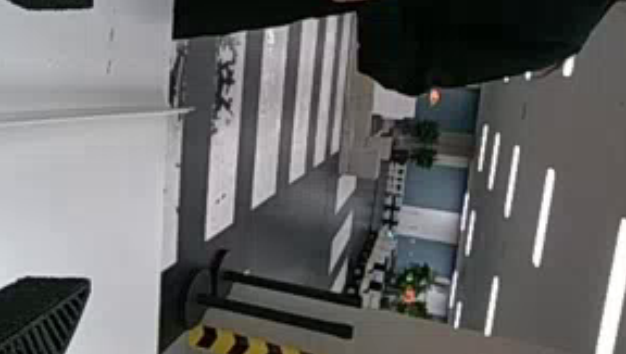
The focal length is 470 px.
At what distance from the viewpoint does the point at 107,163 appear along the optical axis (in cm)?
55.8

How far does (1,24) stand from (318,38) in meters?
4.423

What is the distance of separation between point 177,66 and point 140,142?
1606mm

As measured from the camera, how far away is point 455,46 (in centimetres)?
81.8

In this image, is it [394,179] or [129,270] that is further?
[394,179]

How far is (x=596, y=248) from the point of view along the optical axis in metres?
4.492

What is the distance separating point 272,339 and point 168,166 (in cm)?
118.0

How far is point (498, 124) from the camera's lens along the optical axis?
10673mm

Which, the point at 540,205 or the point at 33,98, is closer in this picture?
the point at 33,98

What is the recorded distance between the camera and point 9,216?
42.7cm

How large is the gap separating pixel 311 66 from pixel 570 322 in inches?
139.87

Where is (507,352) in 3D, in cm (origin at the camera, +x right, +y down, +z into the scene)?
(108.9, 99.2, 284.9)

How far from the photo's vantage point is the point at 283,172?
407.0 cm

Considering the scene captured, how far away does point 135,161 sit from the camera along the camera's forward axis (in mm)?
616

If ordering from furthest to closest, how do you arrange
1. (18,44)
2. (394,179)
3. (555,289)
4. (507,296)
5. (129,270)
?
(394,179) > (507,296) > (555,289) > (129,270) > (18,44)

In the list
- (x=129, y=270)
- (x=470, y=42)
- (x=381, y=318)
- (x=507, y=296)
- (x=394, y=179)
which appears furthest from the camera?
(x=394, y=179)

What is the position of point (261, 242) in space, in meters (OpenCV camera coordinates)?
(-0.413, 0.511, 3.754)

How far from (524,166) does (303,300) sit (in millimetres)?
5626

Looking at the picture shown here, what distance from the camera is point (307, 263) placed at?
5.591 meters

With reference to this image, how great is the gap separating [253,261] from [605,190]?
3.207m

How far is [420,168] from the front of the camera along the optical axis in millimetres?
14965

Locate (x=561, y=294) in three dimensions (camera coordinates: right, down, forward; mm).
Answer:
(2575, 1214, 5263)

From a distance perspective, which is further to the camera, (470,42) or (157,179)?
(470,42)
